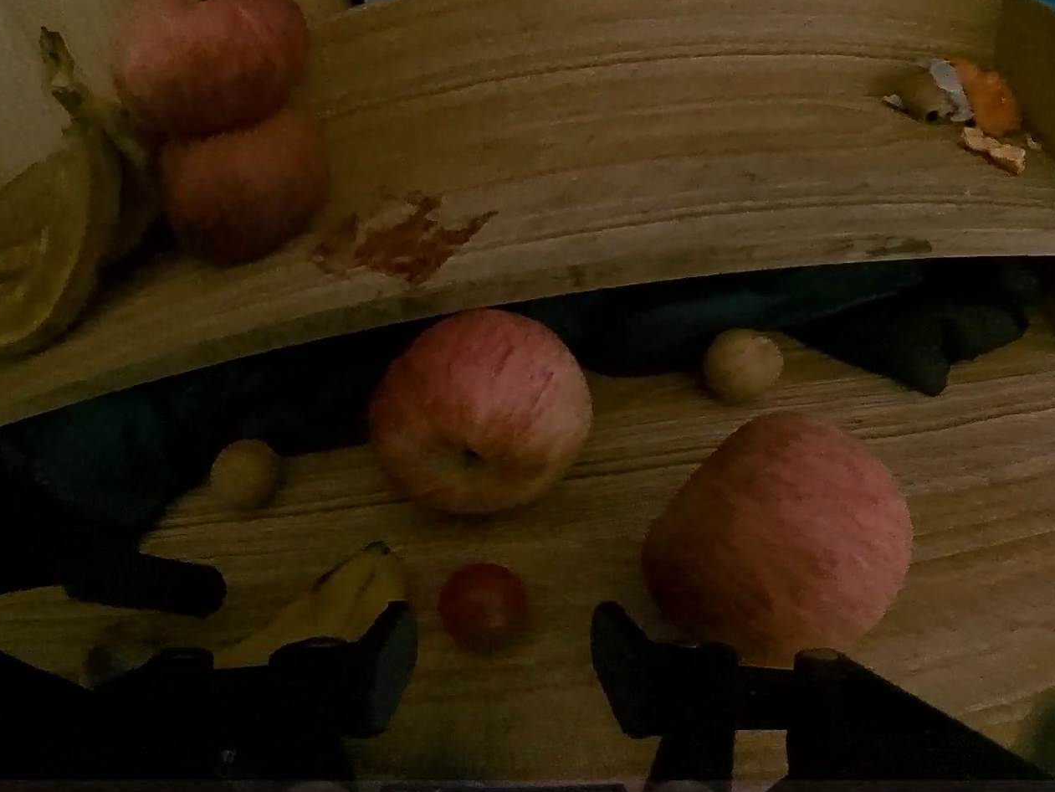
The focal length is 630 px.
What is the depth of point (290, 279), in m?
0.204
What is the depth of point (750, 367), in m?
0.200
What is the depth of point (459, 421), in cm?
16.7
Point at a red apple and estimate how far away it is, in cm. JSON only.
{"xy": [483, 413], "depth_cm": 16.6}
